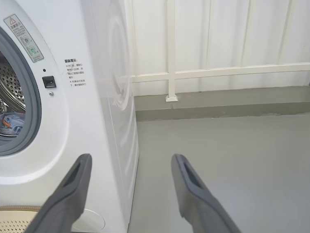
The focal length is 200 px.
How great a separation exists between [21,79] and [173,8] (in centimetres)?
79.7

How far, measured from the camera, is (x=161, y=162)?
2.658 ft

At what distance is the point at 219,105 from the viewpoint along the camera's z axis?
1099mm

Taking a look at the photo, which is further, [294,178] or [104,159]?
[294,178]

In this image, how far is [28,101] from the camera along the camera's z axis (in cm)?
35.7

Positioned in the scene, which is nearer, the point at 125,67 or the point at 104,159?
the point at 104,159

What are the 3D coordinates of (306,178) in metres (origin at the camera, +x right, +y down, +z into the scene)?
(0.489, 0.202, 0.705)

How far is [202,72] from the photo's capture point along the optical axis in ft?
3.55

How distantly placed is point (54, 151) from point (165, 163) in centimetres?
48.4

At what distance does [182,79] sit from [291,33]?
1.900ft

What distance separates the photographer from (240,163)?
0.79 m

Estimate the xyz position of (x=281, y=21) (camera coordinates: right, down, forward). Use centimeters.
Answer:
(61.7, -46.6, 108.6)

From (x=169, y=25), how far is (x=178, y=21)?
75mm

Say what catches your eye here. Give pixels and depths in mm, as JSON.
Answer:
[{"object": "white railing", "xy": [231, 68], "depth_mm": 1073}]

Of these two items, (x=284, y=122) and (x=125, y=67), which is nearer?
(x=125, y=67)

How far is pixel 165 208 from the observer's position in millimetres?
611

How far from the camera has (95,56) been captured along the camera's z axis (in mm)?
328

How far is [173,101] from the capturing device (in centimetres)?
112.7
